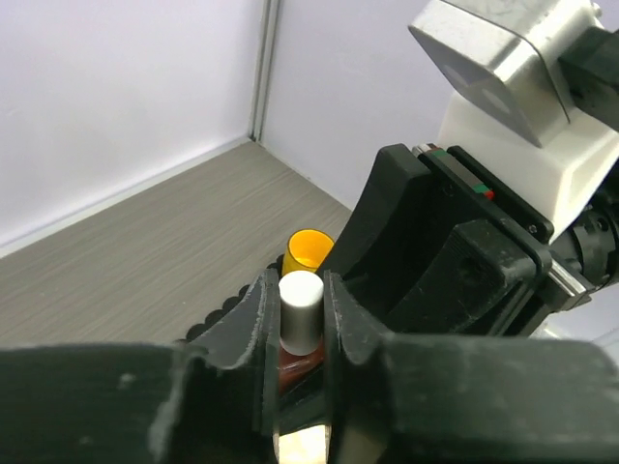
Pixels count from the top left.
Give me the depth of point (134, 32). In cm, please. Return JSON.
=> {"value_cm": 61.5}
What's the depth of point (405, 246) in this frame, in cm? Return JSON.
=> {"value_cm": 15.6}
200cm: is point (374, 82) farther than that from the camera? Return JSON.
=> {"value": false}
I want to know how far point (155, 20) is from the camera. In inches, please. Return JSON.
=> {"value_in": 24.8}
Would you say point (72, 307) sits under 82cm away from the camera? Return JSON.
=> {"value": true}
